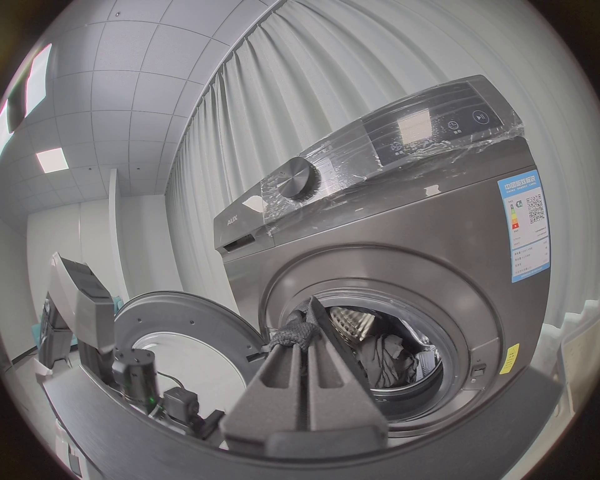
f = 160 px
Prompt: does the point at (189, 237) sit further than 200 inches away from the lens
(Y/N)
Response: N

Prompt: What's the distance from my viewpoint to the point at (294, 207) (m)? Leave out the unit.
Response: 0.228

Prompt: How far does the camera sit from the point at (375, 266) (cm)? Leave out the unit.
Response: 19.2

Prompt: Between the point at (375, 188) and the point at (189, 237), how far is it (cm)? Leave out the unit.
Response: 274.9

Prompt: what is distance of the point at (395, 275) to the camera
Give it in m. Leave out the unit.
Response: 0.179

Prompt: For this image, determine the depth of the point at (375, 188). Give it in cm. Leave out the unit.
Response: 16.7

